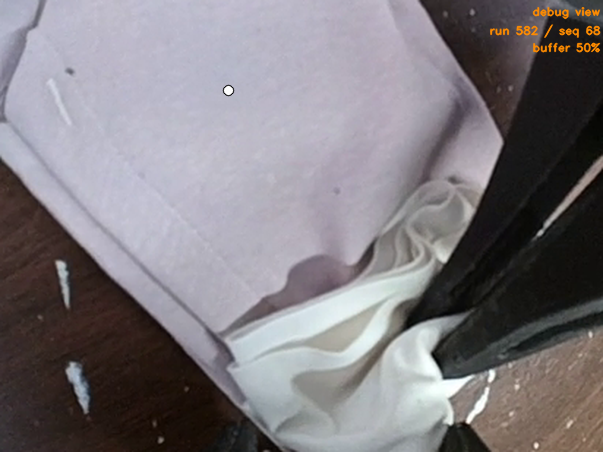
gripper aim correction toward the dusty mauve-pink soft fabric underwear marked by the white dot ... Left 2.6 cm; up 6.4 cm.
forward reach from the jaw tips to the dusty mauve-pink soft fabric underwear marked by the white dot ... 3.6 cm.
